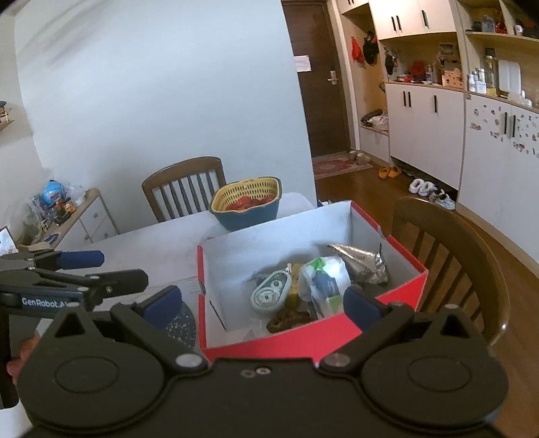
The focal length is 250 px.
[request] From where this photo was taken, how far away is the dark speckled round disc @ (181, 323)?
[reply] 41.1 cm, roughly.
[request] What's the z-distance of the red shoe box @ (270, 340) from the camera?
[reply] The depth is 24.2 cm.
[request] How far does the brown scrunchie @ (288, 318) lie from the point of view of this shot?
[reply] Estimated at 33.7 cm.
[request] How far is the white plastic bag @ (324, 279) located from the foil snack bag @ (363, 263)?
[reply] Around 7.4 cm.
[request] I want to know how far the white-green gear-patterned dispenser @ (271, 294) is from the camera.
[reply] It's roughly 38.2 cm from the lens.
